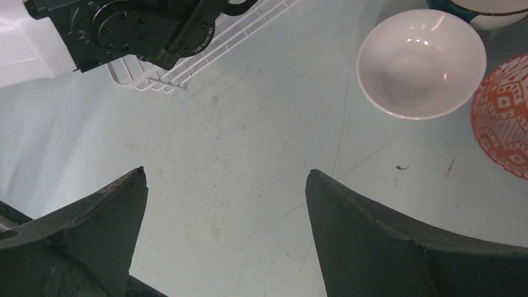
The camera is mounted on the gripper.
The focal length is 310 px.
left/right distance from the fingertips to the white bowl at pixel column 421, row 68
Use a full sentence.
The arm's lateral step to align the jaws with the white bowl at pixel column 421, row 68 is 21.5 cm to the right.
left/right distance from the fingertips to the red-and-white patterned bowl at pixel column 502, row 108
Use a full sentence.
The arm's lateral step to align the jaws with the red-and-white patterned bowl at pixel column 502, row 108 is 27.1 cm to the right.
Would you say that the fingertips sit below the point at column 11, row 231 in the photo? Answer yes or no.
No.
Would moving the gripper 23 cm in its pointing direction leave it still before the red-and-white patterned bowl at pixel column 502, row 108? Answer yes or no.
no
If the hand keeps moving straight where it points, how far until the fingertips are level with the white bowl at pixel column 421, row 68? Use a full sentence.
Counting only the direction the gripper points, the white bowl at pixel column 421, row 68 is ahead of the jaw tips by 19.5 cm.
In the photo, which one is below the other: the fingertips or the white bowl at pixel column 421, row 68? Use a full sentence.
In the photo, the fingertips are below the white bowl at pixel column 421, row 68.
